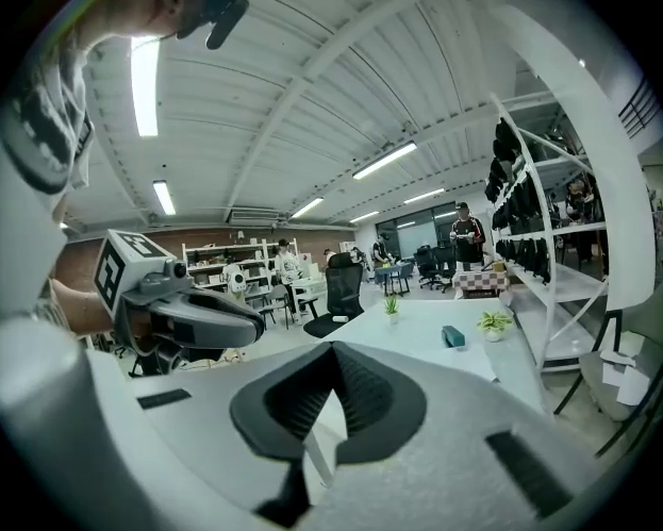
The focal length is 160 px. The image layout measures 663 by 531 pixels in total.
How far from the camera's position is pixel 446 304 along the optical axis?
67.7 centimetres

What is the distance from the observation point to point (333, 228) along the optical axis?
5.490 metres

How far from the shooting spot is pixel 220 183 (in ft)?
8.311

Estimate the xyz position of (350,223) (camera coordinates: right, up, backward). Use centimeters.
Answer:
(65.2, 141.2, -531.4)

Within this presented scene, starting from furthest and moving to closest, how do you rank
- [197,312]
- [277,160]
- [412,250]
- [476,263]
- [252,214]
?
[412,250], [252,214], [277,160], [476,263], [197,312]

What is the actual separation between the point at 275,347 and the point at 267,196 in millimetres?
3304

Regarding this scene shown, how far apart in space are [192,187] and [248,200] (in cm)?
137.7

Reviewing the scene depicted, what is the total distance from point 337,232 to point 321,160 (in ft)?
10.685

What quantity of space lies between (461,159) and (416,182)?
1355 mm

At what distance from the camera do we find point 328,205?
496.3cm

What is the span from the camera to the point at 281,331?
2684mm

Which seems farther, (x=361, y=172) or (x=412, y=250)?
(x=412, y=250)

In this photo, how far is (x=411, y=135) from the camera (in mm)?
2027

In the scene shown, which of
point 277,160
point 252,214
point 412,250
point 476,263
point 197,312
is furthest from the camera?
point 412,250

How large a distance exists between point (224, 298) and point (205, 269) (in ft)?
14.335

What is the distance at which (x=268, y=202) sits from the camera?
390.1 cm

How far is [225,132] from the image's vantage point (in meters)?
1.474

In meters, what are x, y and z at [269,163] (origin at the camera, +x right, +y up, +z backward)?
(-1.080, 1.787, -2.413)

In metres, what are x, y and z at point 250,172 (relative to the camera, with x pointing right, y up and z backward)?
(-1.493, 1.707, -2.522)

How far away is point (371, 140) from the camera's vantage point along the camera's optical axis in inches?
87.18

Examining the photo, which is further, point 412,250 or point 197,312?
point 412,250

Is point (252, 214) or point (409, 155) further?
point (252, 214)

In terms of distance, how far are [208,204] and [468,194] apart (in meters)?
7.324
